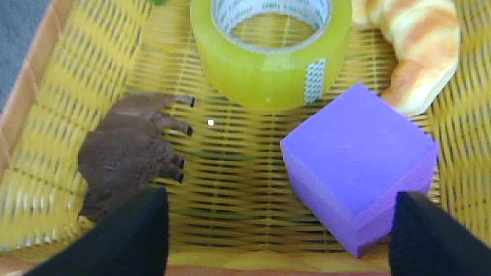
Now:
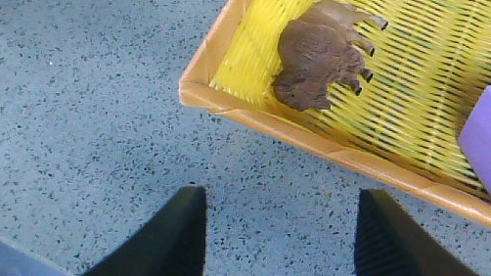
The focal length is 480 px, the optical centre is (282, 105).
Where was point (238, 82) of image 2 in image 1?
[29, 228]
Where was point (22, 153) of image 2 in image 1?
out of view
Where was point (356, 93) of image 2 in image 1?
[179, 181]
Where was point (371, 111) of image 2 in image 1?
[202, 191]
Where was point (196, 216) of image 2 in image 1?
on the gripper
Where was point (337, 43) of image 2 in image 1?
[136, 142]
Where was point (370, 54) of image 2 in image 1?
[187, 133]
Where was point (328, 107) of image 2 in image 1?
hidden
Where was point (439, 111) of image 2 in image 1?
[270, 166]
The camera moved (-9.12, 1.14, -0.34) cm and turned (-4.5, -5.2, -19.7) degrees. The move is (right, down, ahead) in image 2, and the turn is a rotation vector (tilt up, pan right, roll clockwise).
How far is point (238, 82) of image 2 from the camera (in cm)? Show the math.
Match in image 1: (29, 228)
Lens distortion: small
Without the rotation = (29, 228) rotated by (4.5, 5.2, 19.7) degrees = (65, 105)
Shift in x = 65 - 238 = -173 px
Pixels from centre = 65 - 282 = -217 px
Depth = (focal length × move right - pixels from centre × move ahead) / shift = (480 × (-9.12) - (-217) × (-0.34)) / (-173) = (-4377.6 - 73.78) / (-173) = -4451.38 / (-173) = 25.7 cm
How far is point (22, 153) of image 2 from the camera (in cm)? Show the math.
Match in image 1: out of view, so can't triangulate
Depth ≈ 29.4 cm
